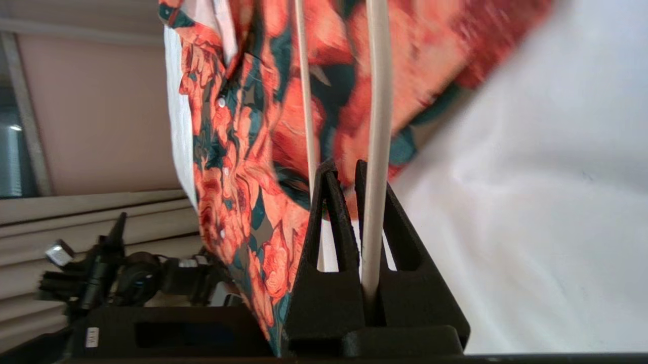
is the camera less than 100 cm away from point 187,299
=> yes
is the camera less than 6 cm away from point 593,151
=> no
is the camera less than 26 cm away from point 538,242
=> yes
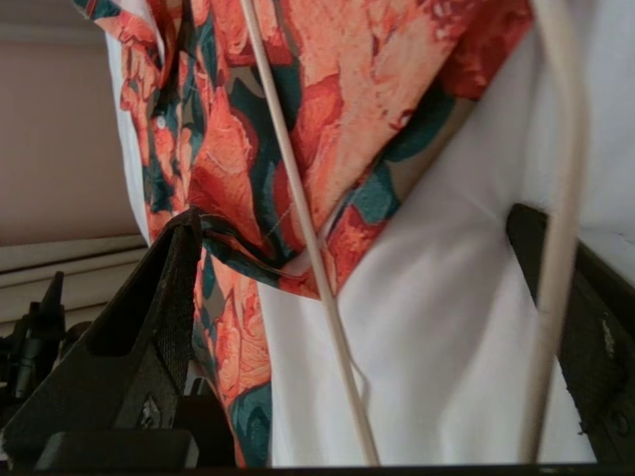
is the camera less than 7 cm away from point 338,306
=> no
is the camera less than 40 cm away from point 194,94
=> yes
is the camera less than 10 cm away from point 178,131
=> no
